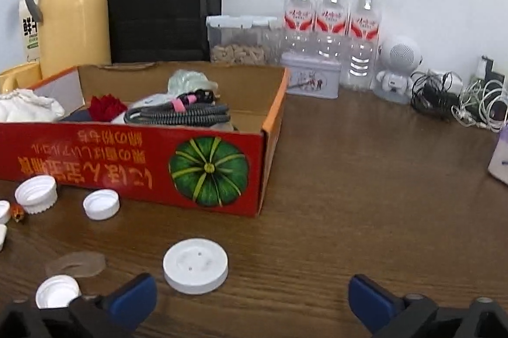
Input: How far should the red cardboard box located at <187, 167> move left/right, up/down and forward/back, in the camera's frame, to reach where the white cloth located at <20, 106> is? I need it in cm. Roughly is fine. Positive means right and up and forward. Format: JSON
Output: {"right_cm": -22, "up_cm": 9, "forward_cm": 6}
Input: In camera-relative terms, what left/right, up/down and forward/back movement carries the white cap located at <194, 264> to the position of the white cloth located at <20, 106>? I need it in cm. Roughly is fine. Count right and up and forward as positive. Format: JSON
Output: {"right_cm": -23, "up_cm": 15, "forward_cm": 9}
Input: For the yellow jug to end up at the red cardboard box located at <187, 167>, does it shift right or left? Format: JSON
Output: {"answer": "right"}
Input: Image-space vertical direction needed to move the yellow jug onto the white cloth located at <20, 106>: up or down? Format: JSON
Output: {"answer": "down"}
